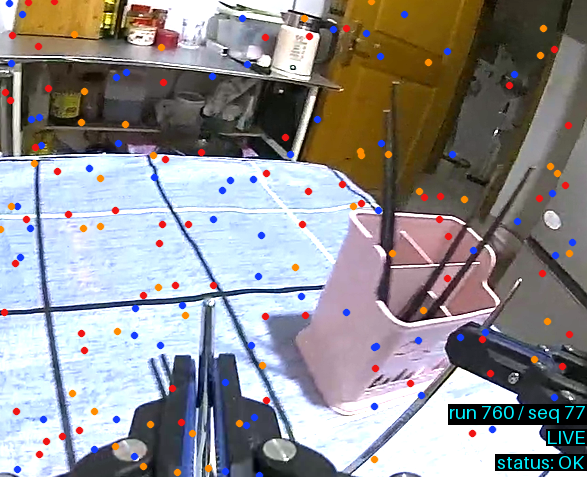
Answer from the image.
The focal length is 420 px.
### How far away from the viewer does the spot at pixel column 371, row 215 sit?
0.3 metres.

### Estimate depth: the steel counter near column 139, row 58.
1.1 metres.

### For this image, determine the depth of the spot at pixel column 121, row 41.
1.3 metres.

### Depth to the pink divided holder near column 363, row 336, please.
0.3 metres.

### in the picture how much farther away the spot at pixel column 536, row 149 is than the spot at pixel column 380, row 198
0.5 metres.

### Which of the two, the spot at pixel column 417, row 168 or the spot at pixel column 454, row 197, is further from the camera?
The spot at pixel column 454, row 197.

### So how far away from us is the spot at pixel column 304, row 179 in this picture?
0.7 metres.

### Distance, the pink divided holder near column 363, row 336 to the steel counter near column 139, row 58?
1.1 metres.

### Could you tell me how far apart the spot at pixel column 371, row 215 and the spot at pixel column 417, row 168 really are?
2.0 metres.

